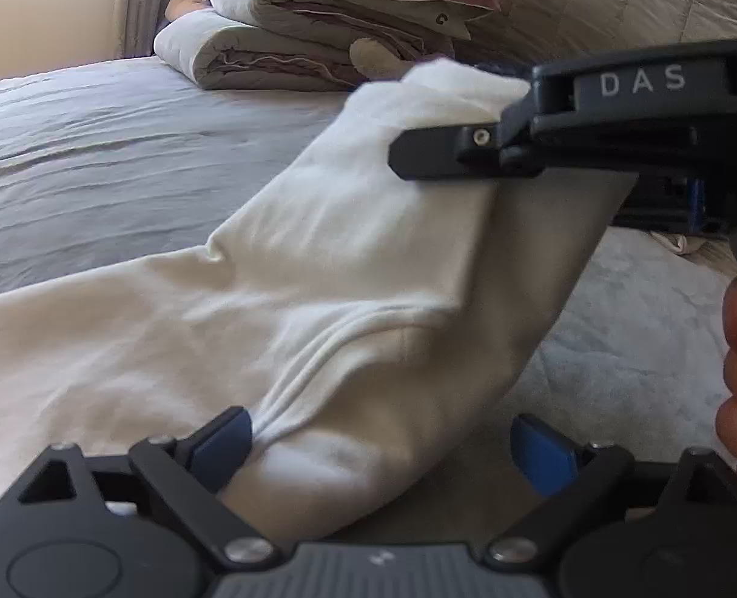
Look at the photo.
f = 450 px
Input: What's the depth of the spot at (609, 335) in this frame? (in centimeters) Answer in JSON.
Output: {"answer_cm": 26.4}
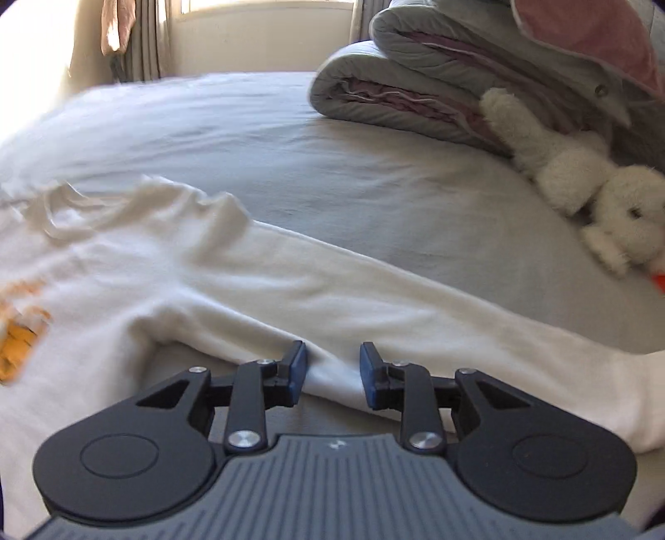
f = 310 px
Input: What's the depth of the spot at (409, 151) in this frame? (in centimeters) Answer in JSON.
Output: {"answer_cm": 38.8}
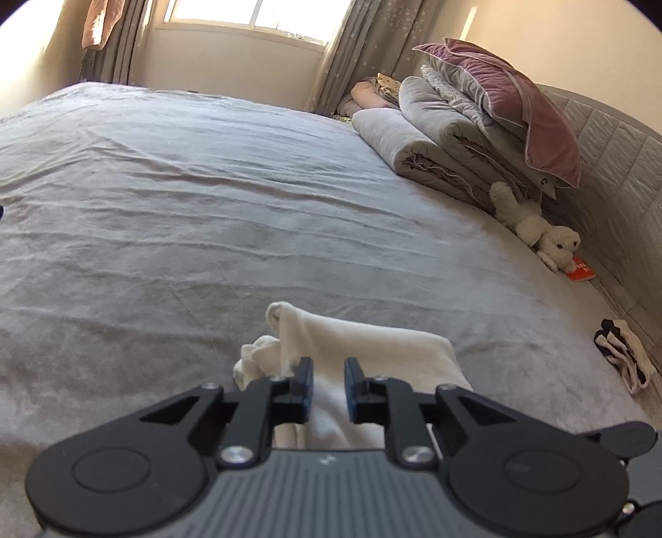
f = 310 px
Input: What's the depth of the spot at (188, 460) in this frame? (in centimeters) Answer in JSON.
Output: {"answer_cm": 5.5}
